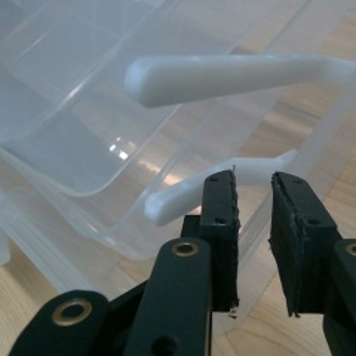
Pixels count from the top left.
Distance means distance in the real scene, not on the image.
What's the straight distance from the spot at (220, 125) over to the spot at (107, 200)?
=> Approximately 10.5 centimetres.
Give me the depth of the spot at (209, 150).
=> 24.8 centimetres, roughly.
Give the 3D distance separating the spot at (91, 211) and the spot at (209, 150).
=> Best guess: 10.0 centimetres.
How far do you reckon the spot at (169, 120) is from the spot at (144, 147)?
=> 3.1 centimetres or so.
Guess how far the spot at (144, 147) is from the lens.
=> The depth is 26.8 centimetres.
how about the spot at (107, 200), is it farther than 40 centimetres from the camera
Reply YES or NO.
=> NO.
